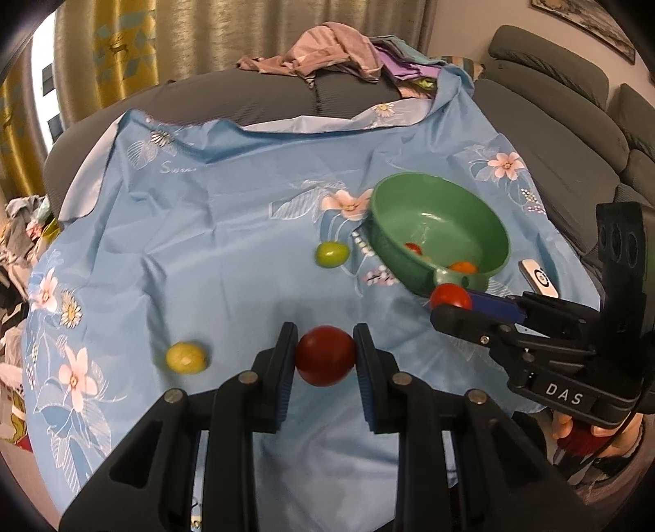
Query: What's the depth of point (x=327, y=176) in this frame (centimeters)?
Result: About 45.3 cm from the camera.
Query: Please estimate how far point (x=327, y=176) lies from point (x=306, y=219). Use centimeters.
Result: roughly 13.7 cm
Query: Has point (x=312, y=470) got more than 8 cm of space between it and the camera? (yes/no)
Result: Yes.
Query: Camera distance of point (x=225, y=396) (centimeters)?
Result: About 6.7 cm from the camera.
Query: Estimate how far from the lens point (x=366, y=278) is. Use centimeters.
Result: Close to 29.7 cm.
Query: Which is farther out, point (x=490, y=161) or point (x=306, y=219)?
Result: Point (x=490, y=161) is the more distant one.
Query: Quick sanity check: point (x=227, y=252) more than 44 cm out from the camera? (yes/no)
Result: No.
